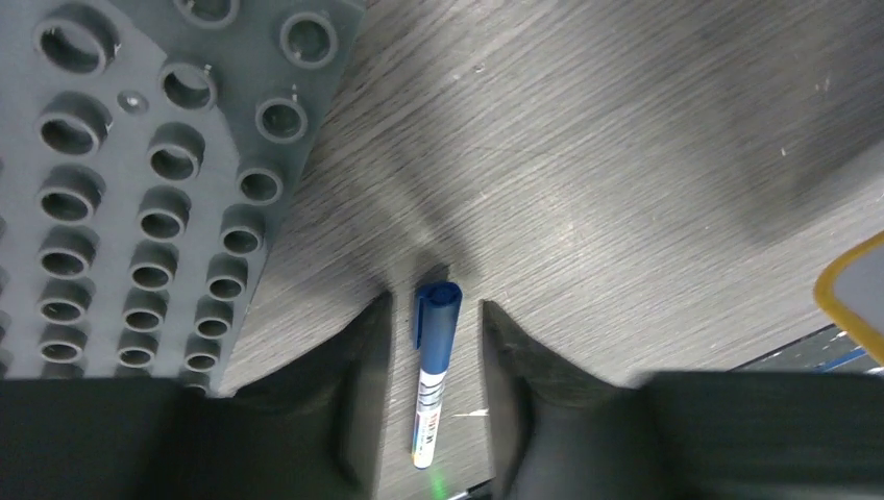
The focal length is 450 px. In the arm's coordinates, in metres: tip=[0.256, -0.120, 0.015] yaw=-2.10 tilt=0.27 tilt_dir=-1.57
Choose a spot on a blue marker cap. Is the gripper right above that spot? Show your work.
Blue marker cap: at (437, 299)
Where the gripper would land: (434, 306)
Gap right in the picture ≈ 0.000 m
Gap up in the picture ≈ 0.009 m
Picture right, in the arm's axes = (cos(yaw), sin(yaw)) = (cos(-2.10), sin(-2.10)) = (-0.505, -0.863)
Picture up, in the arm's axes = (-sin(yaw), cos(yaw)) = (0.863, -0.505)
Move = gap right × picture right + gap up × picture up = 0.000 × (-0.505, -0.863) + 0.009 × (0.863, -0.505) = (0.008, -0.005) m
Target = tip + move = (0.256, -0.120) + (0.008, -0.005) = (0.264, -0.125) m
Distance to move = √(0.008² + (-0.005)²) = 0.009 m
Lined up (within 0.02 m)? 0.009 < 0.02, so yes
